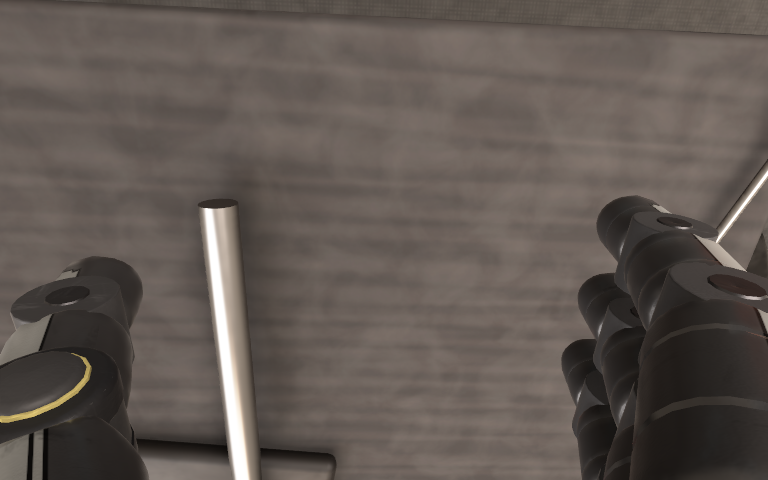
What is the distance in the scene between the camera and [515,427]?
44.8cm

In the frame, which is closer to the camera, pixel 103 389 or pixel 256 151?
pixel 103 389

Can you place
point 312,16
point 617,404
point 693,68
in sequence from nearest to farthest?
1. point 617,404
2. point 312,16
3. point 693,68

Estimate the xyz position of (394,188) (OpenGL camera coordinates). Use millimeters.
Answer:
(8, 41, -337)

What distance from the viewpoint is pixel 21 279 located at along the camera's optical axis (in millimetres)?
348

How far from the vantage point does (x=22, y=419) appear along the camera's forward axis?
0.080 metres

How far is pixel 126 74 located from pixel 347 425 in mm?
362

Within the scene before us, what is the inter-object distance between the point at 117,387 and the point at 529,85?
1.019 feet

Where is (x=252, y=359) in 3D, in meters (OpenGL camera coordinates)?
(-0.122, -0.110, -0.394)

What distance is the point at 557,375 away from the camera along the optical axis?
42.4cm

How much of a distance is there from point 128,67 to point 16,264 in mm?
190

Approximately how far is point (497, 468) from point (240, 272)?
1.177 ft

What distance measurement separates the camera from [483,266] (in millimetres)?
370

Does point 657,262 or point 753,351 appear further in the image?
point 657,262

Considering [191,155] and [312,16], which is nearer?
[312,16]

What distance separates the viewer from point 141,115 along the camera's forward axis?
0.304 metres

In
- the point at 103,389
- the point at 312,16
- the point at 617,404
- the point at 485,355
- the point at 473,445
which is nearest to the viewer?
the point at 103,389

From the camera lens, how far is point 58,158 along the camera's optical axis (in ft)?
1.025

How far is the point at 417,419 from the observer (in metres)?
0.435

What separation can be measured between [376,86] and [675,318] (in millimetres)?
266

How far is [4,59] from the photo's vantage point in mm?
285

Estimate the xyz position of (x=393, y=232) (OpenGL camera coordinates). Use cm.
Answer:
(0.8, 0.6, -35.2)

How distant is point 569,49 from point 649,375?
0.971ft
